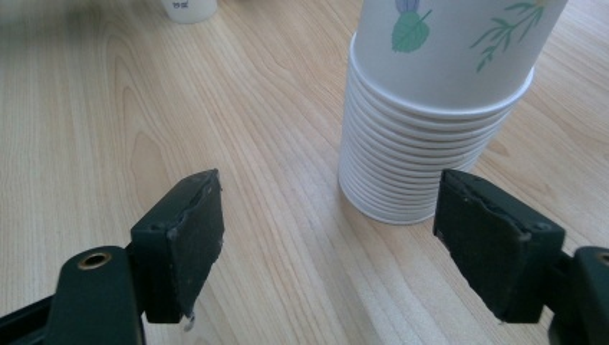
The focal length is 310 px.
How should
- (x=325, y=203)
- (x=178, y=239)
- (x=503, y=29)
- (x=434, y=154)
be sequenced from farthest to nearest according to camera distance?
(x=325, y=203) → (x=434, y=154) → (x=503, y=29) → (x=178, y=239)

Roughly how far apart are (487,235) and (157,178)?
20.2cm

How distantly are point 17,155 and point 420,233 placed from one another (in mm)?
292

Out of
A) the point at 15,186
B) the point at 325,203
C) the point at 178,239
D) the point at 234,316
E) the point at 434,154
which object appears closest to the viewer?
the point at 178,239

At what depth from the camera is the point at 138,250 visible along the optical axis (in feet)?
0.217

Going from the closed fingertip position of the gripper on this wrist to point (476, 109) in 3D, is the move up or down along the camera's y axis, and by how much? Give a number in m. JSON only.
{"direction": "up", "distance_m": 0.029}

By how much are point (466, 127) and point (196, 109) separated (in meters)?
0.202

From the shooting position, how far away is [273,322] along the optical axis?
161 mm

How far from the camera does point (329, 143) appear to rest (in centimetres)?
22.5

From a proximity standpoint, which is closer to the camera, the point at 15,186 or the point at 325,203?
the point at 325,203

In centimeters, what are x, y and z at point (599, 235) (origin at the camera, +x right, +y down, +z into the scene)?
(17.0, 3.6, 17.9)

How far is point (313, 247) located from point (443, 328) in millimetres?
77

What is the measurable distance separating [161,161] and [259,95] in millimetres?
92

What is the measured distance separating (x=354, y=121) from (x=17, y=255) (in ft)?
0.708

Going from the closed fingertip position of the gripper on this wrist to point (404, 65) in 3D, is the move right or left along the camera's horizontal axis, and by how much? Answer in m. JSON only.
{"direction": "right", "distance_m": 0.025}

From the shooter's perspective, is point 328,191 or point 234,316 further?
point 328,191

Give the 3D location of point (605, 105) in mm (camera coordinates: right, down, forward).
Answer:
(225, -50, 232)

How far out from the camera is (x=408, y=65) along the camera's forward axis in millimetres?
104

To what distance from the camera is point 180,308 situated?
0.226 ft

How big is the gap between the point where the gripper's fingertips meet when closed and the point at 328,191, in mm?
91

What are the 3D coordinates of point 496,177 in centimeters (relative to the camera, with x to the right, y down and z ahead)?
(12.6, 0.3, 20.3)

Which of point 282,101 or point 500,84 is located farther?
point 282,101

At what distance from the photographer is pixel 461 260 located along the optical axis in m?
0.085

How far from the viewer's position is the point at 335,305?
0.539 ft

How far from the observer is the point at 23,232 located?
198 millimetres

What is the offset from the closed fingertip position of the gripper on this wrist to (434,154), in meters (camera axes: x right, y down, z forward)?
(0.046, -0.014, 0.018)

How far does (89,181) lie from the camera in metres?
0.217
